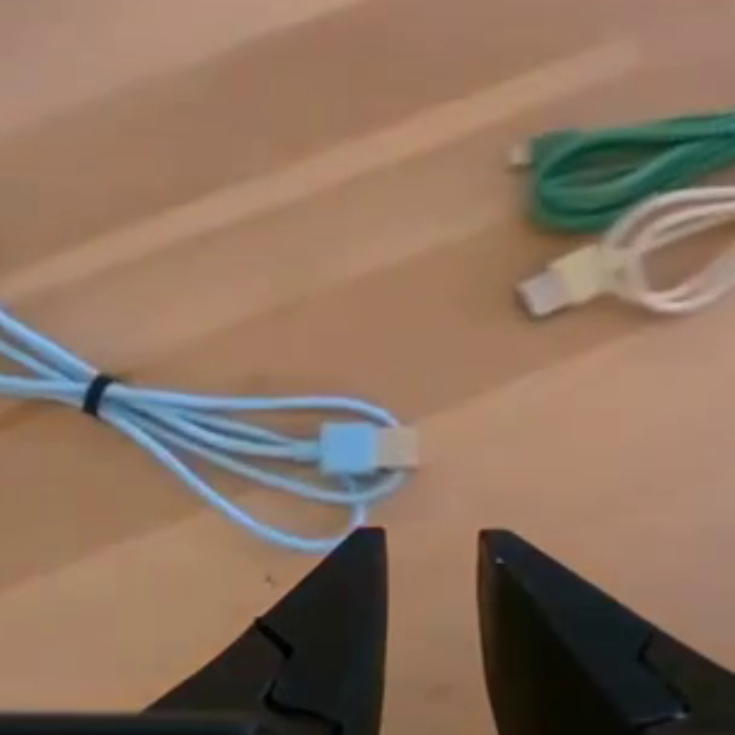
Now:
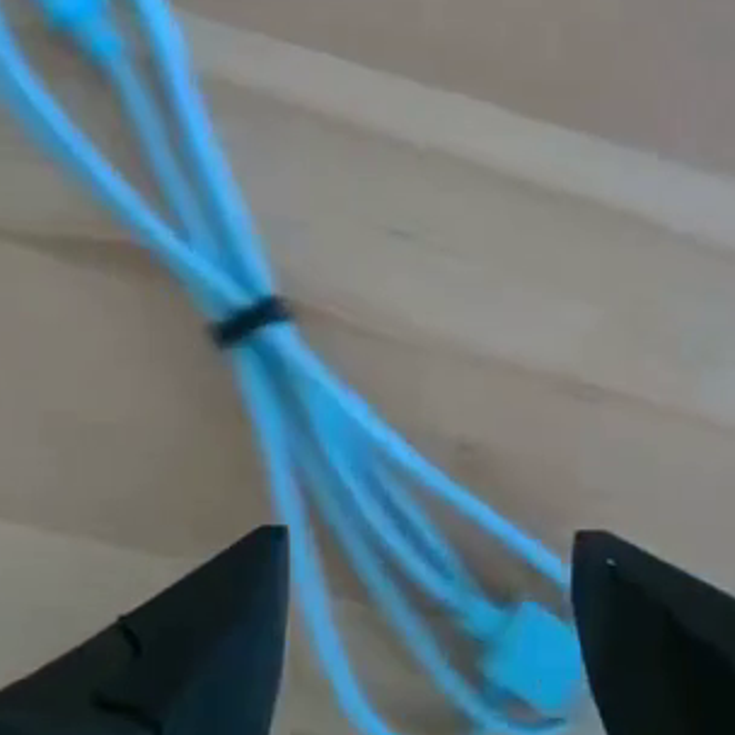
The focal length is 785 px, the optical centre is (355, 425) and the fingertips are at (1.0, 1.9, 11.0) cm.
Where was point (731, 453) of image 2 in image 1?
[384, 284]
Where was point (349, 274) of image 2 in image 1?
[133, 338]
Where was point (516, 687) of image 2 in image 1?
[344, 470]
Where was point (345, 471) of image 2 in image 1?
[193, 428]
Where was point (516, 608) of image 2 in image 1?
[320, 432]
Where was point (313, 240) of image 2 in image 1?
[109, 334]
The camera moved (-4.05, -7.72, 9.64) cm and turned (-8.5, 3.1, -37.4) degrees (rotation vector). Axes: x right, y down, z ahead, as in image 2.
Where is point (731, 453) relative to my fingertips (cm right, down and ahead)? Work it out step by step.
In image 1: (384, 284)
Lens distortion: small
Without the rotation = (384, 284) rotated by (8.5, -3.1, 37.4) degrees = (464, 204)
Parallax in x = 464 - 731 = -267 px
Pixels from centre = 464 - 355 = 109 px
Depth = (focal length · move right - pixels from centre · move ahead) / parallax = (785 · (-4.05) - 109 · 9.64) / (-267) = (-3179.25 - 1050.76) / (-267) = -4230.01 / (-267) = 15.8 cm
Right of the camera = (x - centre x) · depth / focal length = (731 - 355) · 15.8 / 785 = 7.6 cm
Down from the camera = (y - centre y) · depth / focal length = (453 - 425) · 15.8 / 785 = 0.6 cm
From the fingertips = (right, down, depth) - fingertips = (7.6, 0.6, 15.8) - (1.0, 1.9, 11.0) = (6.6, -1.3, 4.8) cm
Would the fingertips close on that exact spot? no
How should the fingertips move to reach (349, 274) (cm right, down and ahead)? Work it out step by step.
In image 1: (133, 338)
Lens distortion: small
Without the rotation = (133, 338) rotated by (8.5, -3.1, 37.4) degrees = (222, 84)
Parallax in y = 84 - 274 = -190 px
Pixels from centre = 84 - 425 = -341 px
Depth = (focal length · move down - pixels from centre · move ahead) / parallax = (785 · (-7.72) - (-341) · 9.64) / (-190) = (-6060.2 - (-3287.24)) / (-190) = -2772.96 / (-190) = 14.6 cm
Right of the camera = (x - centre x) · depth / focal length = (349 - 355) · 14.6 / 785 = -0.1 cm
Down from the camera = (y - centre y) · depth / focal length = (274 - 425) · 14.6 / 785 = -2.8 cm
From the fingertips = (right, down, depth) - fingertips = (-0.1, -2.8, 14.6) - (1.0, 1.9, 11.0) = (-1.1, -4.7, 3.6) cm
Would the fingertips close on that exact spot? no
